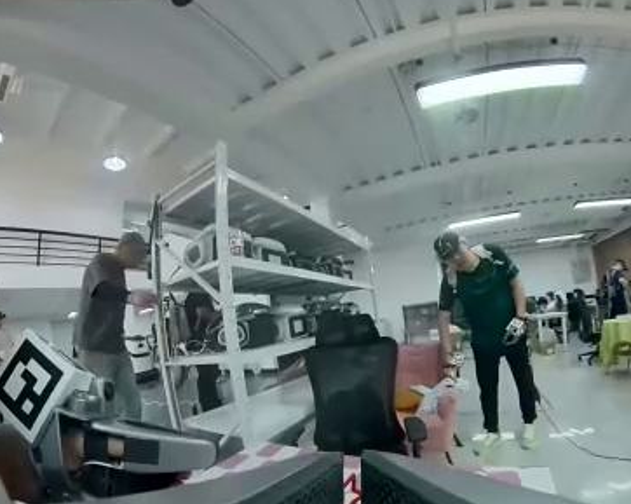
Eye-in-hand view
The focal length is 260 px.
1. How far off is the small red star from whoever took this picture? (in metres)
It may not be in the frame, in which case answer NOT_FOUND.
0.38
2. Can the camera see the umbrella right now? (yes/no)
no
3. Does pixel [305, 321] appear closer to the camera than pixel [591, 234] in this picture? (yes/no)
yes
